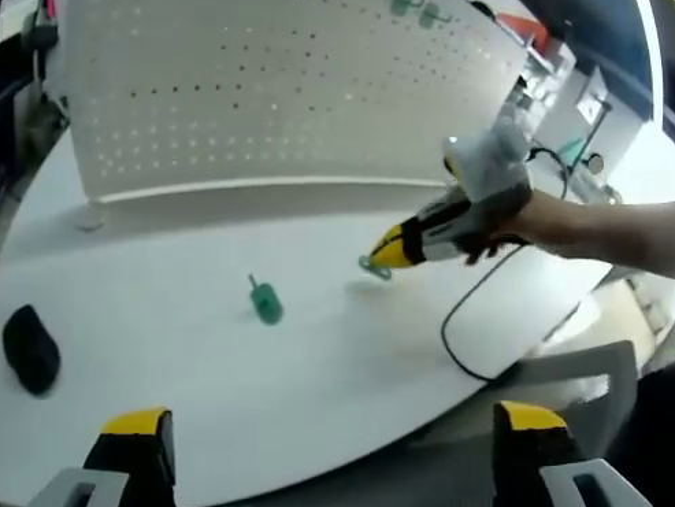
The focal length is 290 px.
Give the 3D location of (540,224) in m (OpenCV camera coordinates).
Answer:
(0.182, -0.030, 0.216)

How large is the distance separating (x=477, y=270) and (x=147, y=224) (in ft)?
1.624

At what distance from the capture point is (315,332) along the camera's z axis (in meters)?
0.288

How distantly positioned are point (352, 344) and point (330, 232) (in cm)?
16.5

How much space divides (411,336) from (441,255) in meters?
0.109

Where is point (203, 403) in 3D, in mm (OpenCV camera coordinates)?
(-115, 127, 207)

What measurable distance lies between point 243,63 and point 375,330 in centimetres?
34.5

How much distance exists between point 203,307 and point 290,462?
171 millimetres

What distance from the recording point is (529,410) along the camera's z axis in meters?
0.081

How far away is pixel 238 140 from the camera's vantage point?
354mm

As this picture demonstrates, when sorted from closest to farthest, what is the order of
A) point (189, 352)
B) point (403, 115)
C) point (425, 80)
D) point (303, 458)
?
point (303, 458) < point (189, 352) < point (425, 80) < point (403, 115)

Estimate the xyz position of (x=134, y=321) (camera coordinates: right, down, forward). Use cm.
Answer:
(-20.1, 6.4, 23.2)

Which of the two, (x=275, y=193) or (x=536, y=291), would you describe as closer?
(x=275, y=193)

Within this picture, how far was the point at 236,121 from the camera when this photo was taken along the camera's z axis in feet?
1.088

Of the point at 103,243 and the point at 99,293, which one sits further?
the point at 103,243

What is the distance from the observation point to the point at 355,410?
0.243m

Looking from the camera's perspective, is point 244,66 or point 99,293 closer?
point 99,293

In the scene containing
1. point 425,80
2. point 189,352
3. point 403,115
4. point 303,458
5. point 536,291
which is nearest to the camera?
point 303,458

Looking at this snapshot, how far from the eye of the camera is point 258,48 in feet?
0.878

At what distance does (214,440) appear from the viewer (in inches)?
7.41

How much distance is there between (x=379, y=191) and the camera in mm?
510

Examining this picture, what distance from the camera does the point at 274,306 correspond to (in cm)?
28.3

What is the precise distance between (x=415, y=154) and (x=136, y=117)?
0.458m
